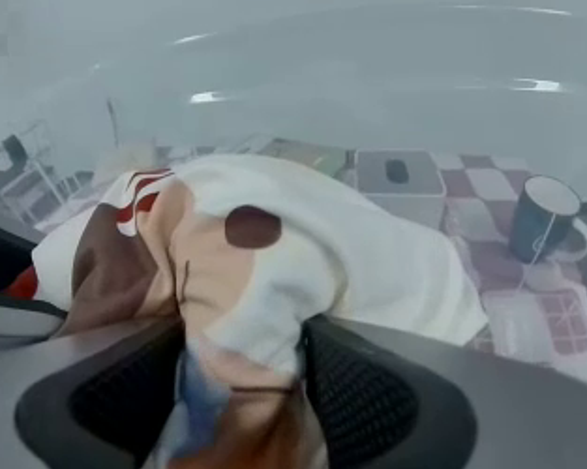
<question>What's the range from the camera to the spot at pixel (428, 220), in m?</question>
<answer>0.380 m from the camera.</answer>
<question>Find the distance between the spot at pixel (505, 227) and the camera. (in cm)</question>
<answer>38.5 cm.</answer>
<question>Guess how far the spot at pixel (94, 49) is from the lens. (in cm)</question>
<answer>The camera is 59.1 cm from the spot at pixel (94, 49).</answer>
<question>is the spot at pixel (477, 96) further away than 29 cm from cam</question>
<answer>Yep</answer>
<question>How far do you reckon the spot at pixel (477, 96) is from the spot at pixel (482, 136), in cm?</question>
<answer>Looks like 8.2 cm.</answer>
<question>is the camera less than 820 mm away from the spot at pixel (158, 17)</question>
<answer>Yep</answer>
